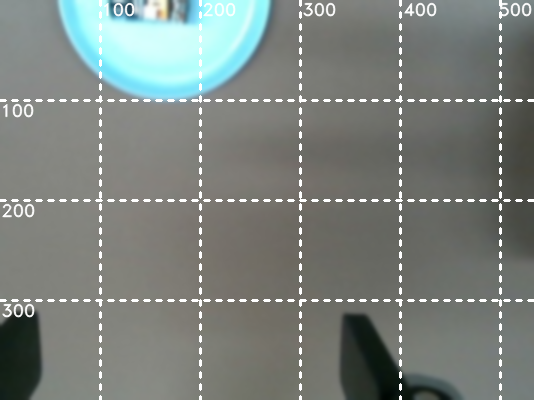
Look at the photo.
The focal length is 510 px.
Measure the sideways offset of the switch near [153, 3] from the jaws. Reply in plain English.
Close to 4.7 cm to the left.
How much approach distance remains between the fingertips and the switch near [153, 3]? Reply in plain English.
Approx. 27.6 cm.
